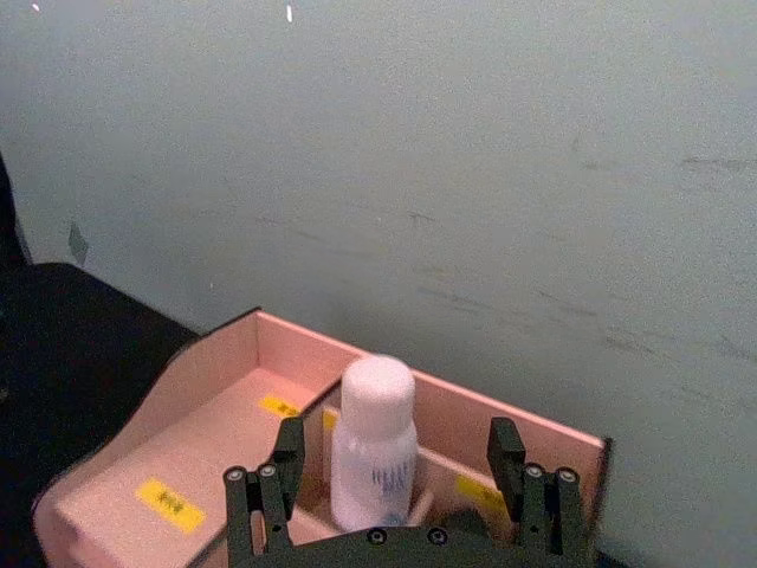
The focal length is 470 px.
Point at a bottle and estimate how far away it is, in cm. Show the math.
Pixel: (377, 445)
Opposite edges: (331, 443), (418, 443)
Apparent span = 418 − 331 = 87 px
Real span ≈ 4.4 cm
Distance from the camera = focal length × real span ÷ apparent span = 470 × 4.4 ÷ 87 = 23.8 cm
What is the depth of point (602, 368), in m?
0.321
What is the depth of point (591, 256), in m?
0.300
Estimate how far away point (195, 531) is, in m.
0.261
